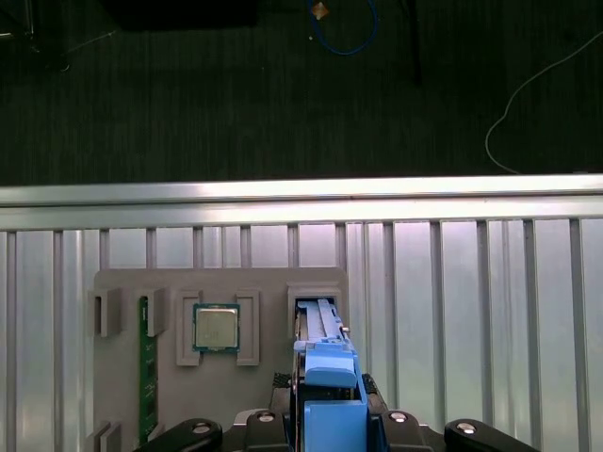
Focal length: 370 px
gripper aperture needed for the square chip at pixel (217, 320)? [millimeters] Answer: 35 millimeters
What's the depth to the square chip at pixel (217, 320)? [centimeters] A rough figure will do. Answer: 29 centimeters
